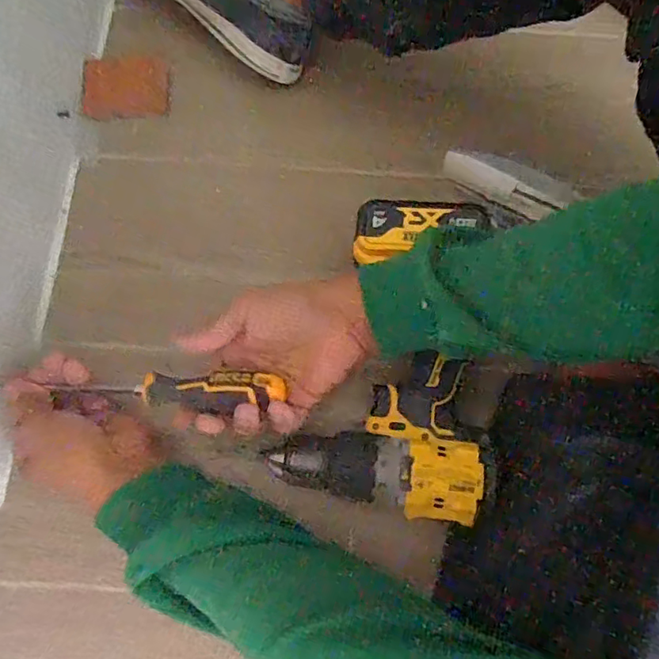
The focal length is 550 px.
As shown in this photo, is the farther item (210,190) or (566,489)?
(210,190)

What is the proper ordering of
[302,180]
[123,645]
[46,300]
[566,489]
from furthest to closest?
[302,180]
[46,300]
[123,645]
[566,489]

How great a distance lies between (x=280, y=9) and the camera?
1.797 ft

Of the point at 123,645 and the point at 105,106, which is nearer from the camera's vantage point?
the point at 123,645

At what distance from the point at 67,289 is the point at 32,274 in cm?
3.4

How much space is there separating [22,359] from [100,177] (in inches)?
8.12

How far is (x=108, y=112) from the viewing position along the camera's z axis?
593 millimetres

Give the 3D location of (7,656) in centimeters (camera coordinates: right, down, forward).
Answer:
(-25.3, 25.7, 43.3)

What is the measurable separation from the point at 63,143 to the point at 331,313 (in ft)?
1.190

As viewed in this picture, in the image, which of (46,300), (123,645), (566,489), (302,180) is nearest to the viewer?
(566,489)

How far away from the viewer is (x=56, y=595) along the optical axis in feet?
1.465

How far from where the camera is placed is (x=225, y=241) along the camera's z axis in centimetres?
54.9

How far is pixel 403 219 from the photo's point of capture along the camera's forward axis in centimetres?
45.4

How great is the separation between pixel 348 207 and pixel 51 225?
0.297 m

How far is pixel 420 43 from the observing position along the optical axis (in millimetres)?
484

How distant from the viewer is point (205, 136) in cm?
59.0

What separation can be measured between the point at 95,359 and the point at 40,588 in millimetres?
194

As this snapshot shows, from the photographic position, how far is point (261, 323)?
1.363 ft

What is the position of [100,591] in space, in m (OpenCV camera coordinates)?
(-0.186, 0.213, 0.448)

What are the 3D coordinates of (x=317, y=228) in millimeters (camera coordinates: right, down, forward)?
(-13, -104, 566)

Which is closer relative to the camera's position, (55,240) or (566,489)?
(566,489)

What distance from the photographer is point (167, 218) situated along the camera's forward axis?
55.6 cm

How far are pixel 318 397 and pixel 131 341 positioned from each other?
7.95 inches
